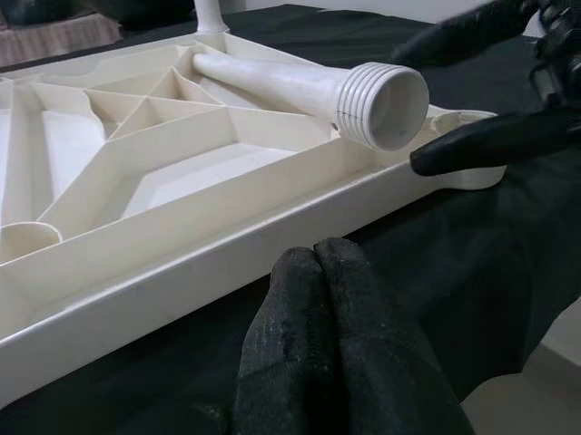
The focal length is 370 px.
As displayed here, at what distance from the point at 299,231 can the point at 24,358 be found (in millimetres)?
119

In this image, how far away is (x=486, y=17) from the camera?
0.642 ft

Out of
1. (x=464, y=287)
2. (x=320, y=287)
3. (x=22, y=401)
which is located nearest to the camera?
(x=320, y=287)

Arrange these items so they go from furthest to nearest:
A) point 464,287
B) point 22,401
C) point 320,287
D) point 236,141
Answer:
point 236,141
point 464,287
point 22,401
point 320,287

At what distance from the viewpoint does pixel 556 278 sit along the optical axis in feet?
0.677

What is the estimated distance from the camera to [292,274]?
7.4 cm

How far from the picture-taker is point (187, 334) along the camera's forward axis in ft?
0.543

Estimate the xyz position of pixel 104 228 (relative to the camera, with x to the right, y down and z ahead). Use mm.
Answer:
(-89, 6, 168)

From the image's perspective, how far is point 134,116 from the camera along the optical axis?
27.7cm

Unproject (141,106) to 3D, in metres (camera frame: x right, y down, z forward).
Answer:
(-0.122, -0.085, 0.283)

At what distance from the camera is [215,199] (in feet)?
0.626

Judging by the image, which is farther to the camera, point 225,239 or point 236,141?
point 236,141

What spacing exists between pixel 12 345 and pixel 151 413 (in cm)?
5.5

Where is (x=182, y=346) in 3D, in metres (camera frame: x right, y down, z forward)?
(-0.051, 0.058, 0.162)

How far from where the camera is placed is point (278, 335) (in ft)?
0.202

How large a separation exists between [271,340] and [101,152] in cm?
22.3

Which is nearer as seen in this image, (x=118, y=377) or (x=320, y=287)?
(x=320, y=287)

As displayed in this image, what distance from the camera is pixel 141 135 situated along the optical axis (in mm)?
250

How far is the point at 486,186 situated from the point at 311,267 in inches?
8.25

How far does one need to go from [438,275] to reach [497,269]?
0.106ft

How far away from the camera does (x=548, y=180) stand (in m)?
0.249

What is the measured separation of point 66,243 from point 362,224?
0.481 ft
